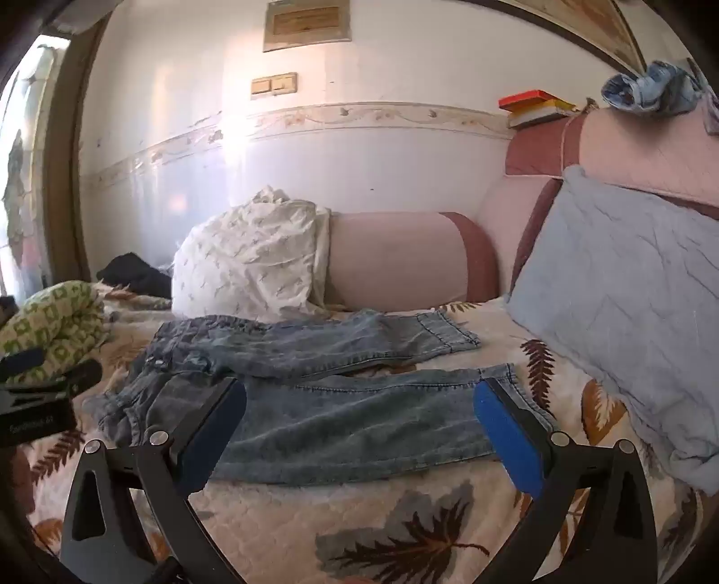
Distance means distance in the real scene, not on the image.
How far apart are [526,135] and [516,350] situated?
29.05 inches

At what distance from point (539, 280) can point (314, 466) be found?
52.4 centimetres

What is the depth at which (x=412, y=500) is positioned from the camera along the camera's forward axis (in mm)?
175

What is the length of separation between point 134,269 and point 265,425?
2.406 feet

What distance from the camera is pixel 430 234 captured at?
0.660m

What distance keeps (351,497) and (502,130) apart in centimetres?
110.1

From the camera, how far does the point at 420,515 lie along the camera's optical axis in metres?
0.159

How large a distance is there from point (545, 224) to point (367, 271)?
17.12 inches

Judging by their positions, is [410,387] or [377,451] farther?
[410,387]

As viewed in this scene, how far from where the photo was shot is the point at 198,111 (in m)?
0.746

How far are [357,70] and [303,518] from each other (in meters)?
1.115

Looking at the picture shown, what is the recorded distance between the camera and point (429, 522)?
15.2cm

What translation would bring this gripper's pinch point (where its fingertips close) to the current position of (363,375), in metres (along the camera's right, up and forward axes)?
(0.007, -0.067, 0.242)

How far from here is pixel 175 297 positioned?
544 mm

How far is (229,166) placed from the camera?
32.27 inches

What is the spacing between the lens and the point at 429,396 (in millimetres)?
308

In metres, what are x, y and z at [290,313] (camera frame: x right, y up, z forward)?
(-0.130, -0.026, 0.527)

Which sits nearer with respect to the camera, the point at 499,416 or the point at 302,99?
the point at 499,416

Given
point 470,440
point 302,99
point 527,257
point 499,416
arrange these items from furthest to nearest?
point 302,99 → point 527,257 → point 470,440 → point 499,416

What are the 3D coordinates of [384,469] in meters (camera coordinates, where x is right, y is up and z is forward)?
(0.024, -0.148, 0.208)

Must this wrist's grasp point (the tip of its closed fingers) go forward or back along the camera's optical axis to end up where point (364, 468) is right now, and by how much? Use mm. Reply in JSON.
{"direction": "forward", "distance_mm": 79}

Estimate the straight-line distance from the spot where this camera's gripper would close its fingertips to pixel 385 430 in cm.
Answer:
16.5

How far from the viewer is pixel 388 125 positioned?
77.9 cm

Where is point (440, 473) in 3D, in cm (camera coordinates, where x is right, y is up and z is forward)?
(7.3, -15.2, 20.0)

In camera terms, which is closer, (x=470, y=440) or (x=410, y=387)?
(x=470, y=440)

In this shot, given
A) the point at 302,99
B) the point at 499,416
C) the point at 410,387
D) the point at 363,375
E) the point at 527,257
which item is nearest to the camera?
the point at 499,416

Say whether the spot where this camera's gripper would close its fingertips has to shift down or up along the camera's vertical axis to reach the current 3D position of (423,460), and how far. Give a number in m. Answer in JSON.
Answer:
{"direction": "down", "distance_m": 0.106}
